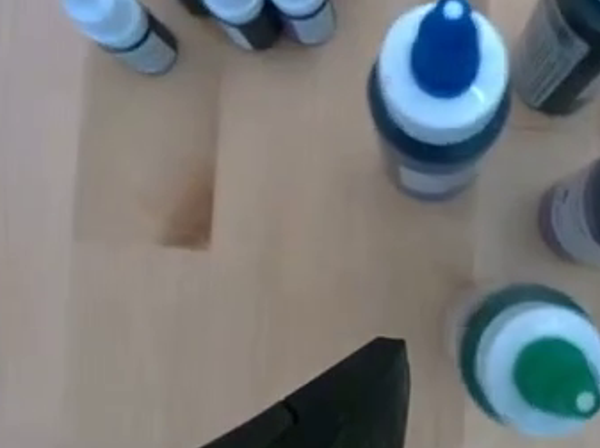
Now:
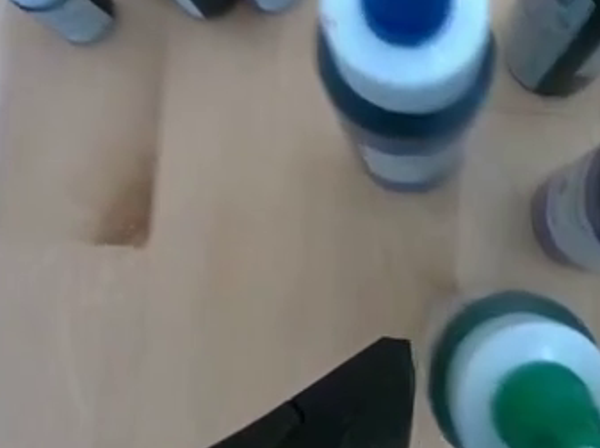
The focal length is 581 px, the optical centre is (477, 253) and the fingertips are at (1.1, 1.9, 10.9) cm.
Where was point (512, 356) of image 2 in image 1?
[527, 333]
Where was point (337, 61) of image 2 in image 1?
[388, 106]
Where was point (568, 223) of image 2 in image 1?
[570, 225]
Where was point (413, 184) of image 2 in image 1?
[437, 194]
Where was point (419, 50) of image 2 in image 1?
[452, 100]
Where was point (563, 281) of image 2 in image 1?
[566, 274]
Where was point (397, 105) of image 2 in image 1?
[432, 139]
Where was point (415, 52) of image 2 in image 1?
[449, 102]
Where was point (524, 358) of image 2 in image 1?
[537, 335]
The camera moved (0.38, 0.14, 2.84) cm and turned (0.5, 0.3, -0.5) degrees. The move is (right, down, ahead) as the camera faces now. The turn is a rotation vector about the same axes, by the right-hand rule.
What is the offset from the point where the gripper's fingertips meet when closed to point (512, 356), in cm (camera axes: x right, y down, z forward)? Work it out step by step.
Match in image 1: (527, 333)
Lens distortion: small
Corrected for the turn = (527, 333) rotated by (-0.5, -0.3, 0.5) degrees = (523, 339)
Shift in y = 339 − 356 = -17 px
Pixels from centre = 339 − 253 = 86 px
Depth = (focal length × move down − pixels from centre × move ahead) / shift = (581 × 0.14 − 86 × 2.84) / (-17) = (81.34 − 244.24) / (-17) = -162.9 / (-17) = 9.6 cm
Right of the camera = (x − centre x) × depth / focal length = (512 − 477) × 9.6 / 581 = 0.6 cm
Down from the camera = (y − centre y) × depth / focal length = (356 − 253) × 9.6 / 581 = 1.7 cm
From the fingertips = (right, down, depth) − fingertips = (0.6, 1.7, 9.6) − (1.1, 1.9, 10.9) = (-0.5, -0.2, -1.3) cm
Would closing now pinch that exact spot? yes
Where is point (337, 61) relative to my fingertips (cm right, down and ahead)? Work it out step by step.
Match in image 1: (388, 106)
Lens distortion: small
Corrected for the turn = (388, 106) rotated by (-0.5, -0.3, 0.5) degrees = (386, 110)
Shift in x = 386 − 337 = 49 px
Pixels from centre = 386 − 477 = -91 px
Depth = (focal length × move right − pixels from centre × move ahead) / shift = (581 × 0.38 − (-91) × 2.84) / 49 = (220.78 − (-258.44)) / 49 = 479.22 / 49 = 9.8 cm
Right of the camera = (x − centre x) × depth / focal length = (337 − 477) × 9.8 / 581 = -2.4 cm
Down from the camera = (y − centre y) × depth / focal length = (61 − 253) × 9.8 / 581 = -3.2 cm
From the fingertips = (right, down, depth) − fingertips = (-2.4, -3.2, 9.8) − (1.1, 1.9, 10.9) = (-3.5, -5.1, -1.1) cm
Would closing now pinch that exact spot? no
